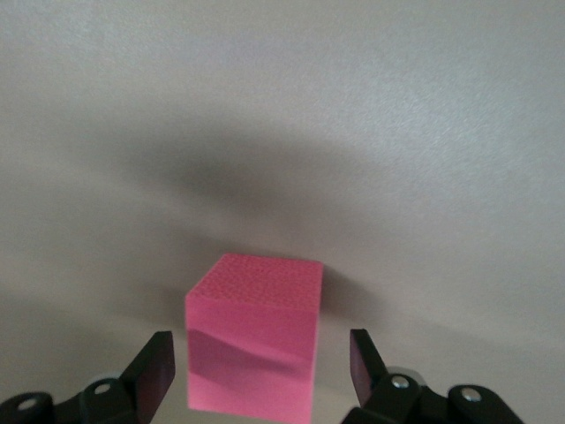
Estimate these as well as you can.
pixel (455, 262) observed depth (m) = 0.19
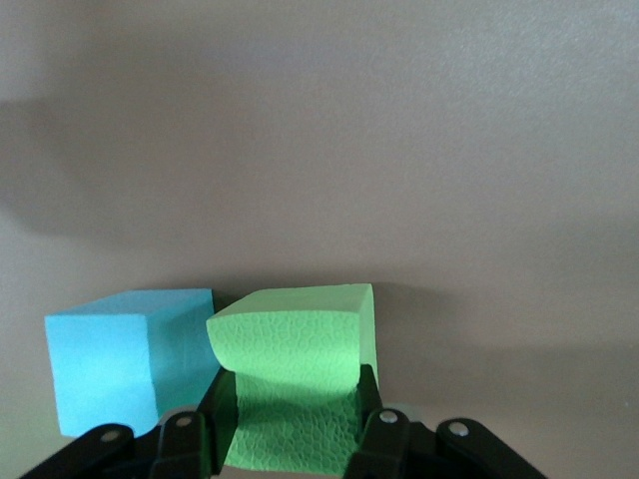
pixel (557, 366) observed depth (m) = 0.19
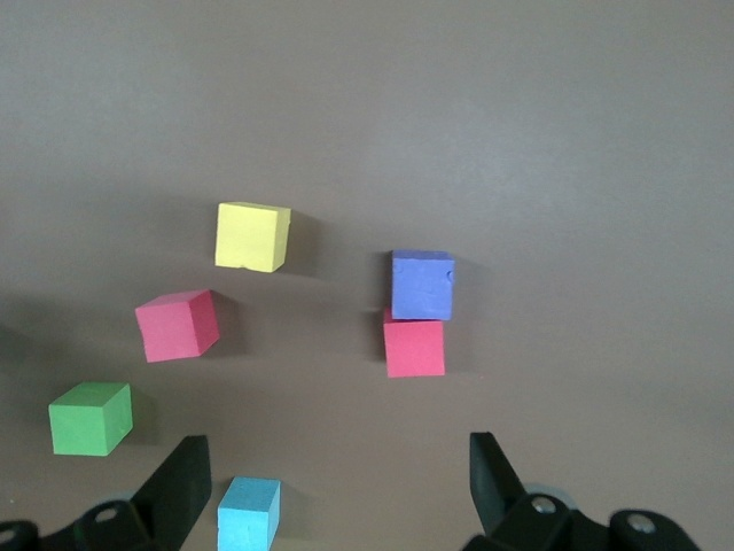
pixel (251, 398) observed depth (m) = 0.53
